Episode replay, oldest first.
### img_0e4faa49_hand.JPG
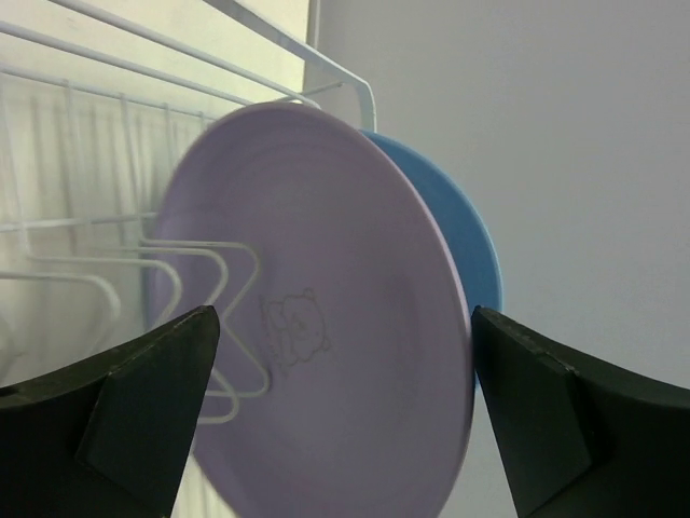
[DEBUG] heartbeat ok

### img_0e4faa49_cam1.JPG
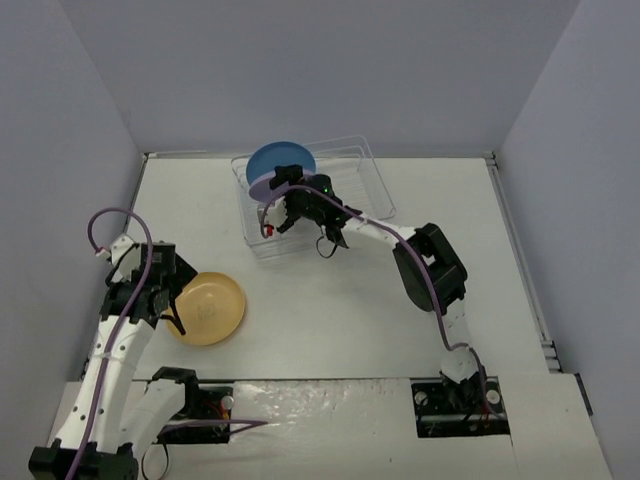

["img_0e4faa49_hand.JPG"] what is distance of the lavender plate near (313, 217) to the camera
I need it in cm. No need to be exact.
The camera is 17 centimeters from the lavender plate near (313, 217).
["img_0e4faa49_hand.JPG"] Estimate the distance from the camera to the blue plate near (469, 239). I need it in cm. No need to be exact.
22 centimeters, roughly.
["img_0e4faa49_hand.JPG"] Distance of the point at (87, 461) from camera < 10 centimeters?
yes
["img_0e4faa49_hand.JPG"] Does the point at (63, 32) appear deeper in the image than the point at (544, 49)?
no
